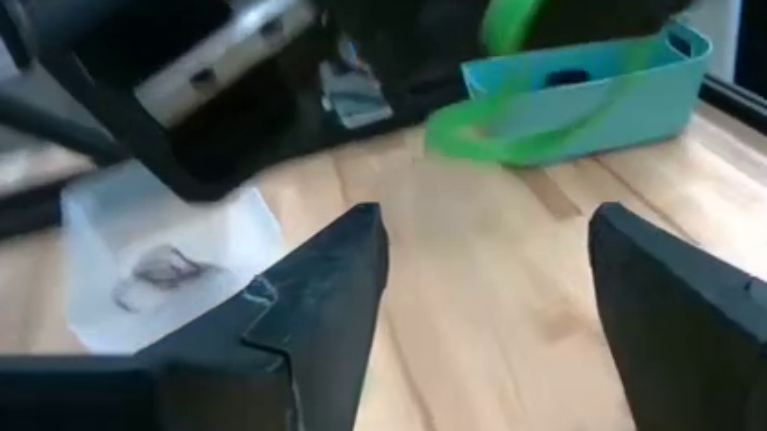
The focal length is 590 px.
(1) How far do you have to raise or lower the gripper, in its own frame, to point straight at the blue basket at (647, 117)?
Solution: down: 4.2 inches
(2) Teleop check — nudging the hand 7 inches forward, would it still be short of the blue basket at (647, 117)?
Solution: yes
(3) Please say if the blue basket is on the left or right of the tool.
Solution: right
